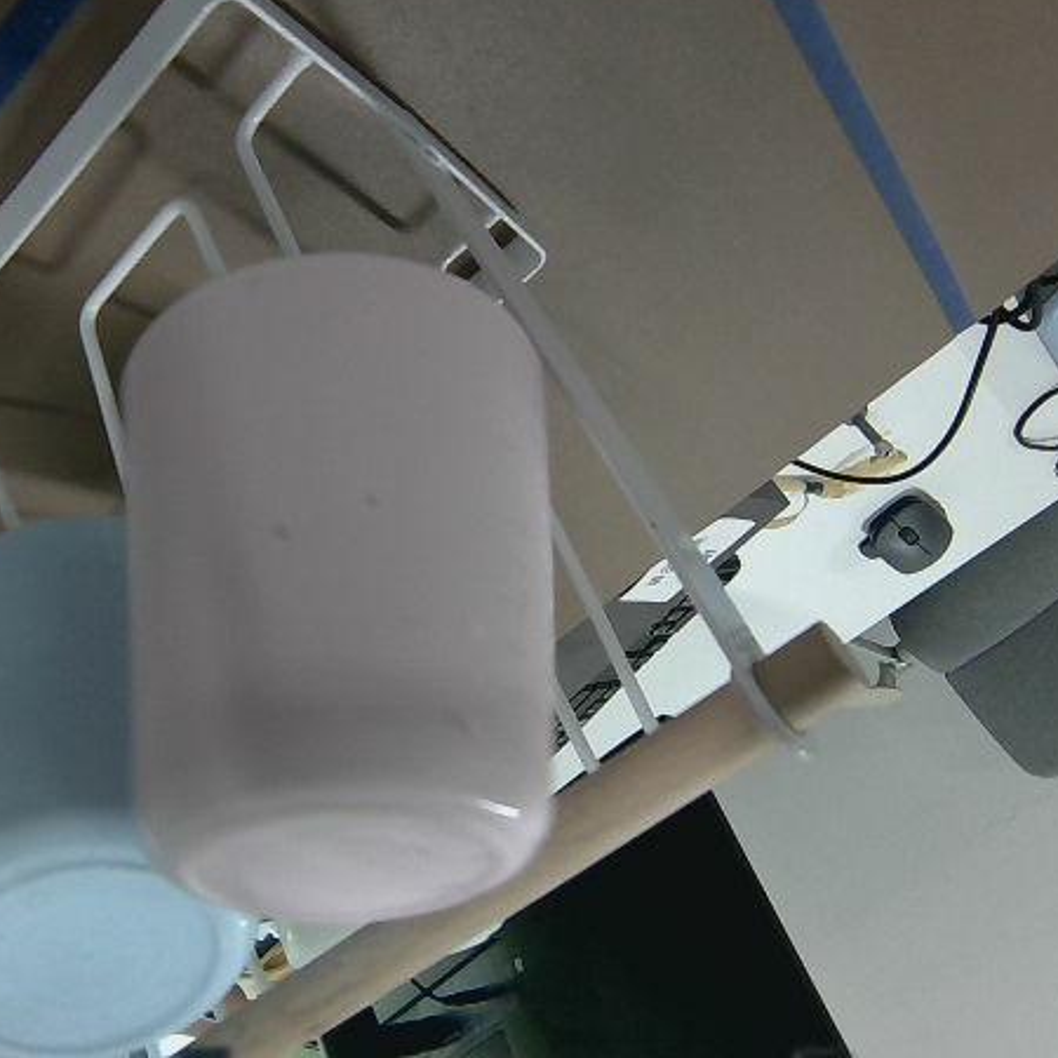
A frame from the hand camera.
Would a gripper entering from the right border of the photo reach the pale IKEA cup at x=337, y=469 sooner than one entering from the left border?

no

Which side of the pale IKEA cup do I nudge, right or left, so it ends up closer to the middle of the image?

left

